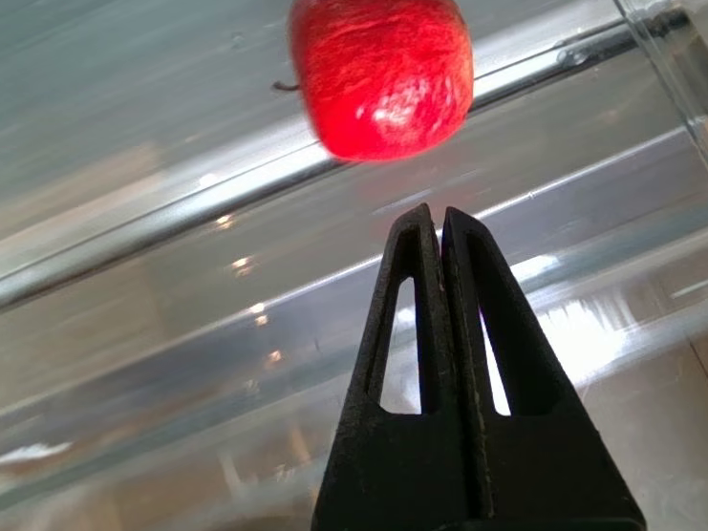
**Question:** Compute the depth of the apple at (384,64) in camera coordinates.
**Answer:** Approximately 22.8 cm.

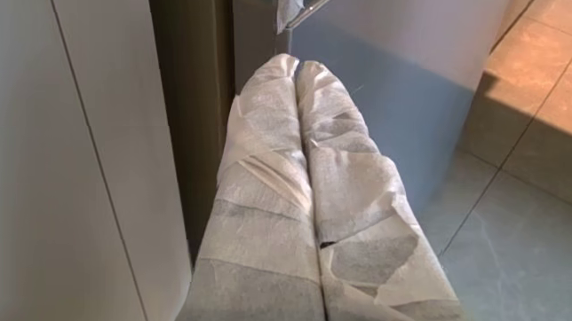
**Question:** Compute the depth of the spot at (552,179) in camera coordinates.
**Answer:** Approximately 131.8 cm.

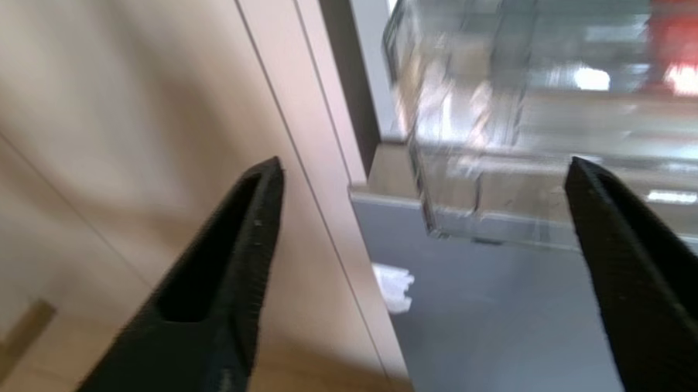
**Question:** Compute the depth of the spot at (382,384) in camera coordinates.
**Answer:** Approximately 101.5 cm.

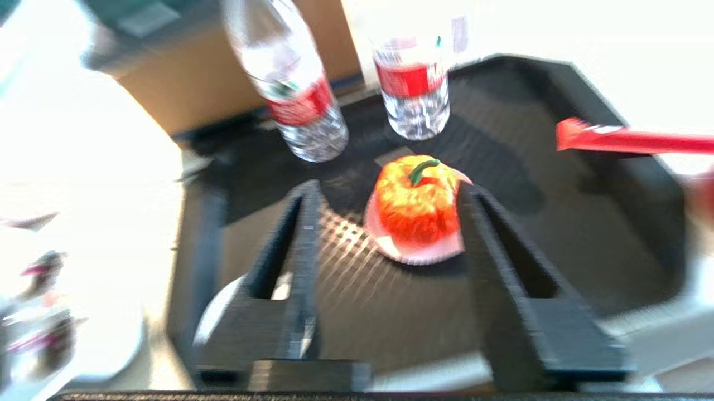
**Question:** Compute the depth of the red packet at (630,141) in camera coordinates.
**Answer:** Approximately 28.5 cm.

